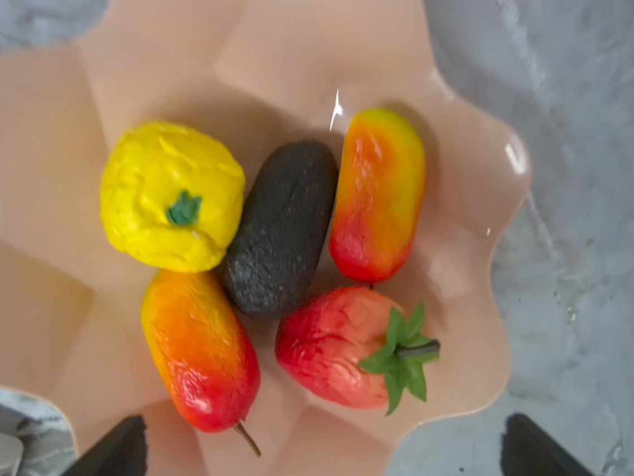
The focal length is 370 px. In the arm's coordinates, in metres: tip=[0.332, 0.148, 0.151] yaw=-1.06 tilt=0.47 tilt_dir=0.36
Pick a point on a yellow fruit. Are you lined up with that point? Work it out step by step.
Yellow fruit: pixel (171, 198)
Spot straight below the gripper: (310, 336)
Error right in the image ≈ -0.056 m
Error up in the image ≈ 0.059 m
Image right, in the arm's axes = (cos(yaw), sin(yaw)) = (cos(-1.06), sin(-1.06)) = (0.489, -0.872)
Image up, in the arm's axes = (-sin(yaw), cos(yaw)) = (0.872, 0.489)
Move = error right × image right + error up × image up = -0.056 × (0.489, -0.872) + 0.059 × (0.872, 0.489) = (0.024, 0.078) m
Goal = tip + move = (0.332, 0.148) + (0.024, 0.078) = (0.356, 0.226) m
Distance to move = √(0.024² + 0.078²) = 0.082 m
Lined up (within 0.02 m)? 0.082 ≥ 0.02, so no
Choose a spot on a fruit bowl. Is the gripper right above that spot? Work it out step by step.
Fruit bowl: pixel (32, 151)
Spot straight below the gripper: (310, 336)
Error right in the image ≈ -0.124 m
Error up in the image ≈ 0.080 m
Image right, in the arm's axes = (cos(yaw), sin(yaw)) = (cos(-1.06), sin(-1.06)) = (0.489, -0.872)
Image up, in the arm's axes = (-sin(yaw), cos(yaw)) = (0.872, 0.489)
Move = error right × image right + error up × image up = -0.124 × (0.489, -0.872) + 0.080 × (0.872, 0.489) = (0.009, 0.147) m
Goal = tip + move = (0.332, 0.148) + (0.009, 0.147) = (0.341, 0.295) m
Distance to move = √(0.009² + 0.147²) = 0.147 m
Lined up (within 0.02 m)? 0.147 ≥ 0.02, so no
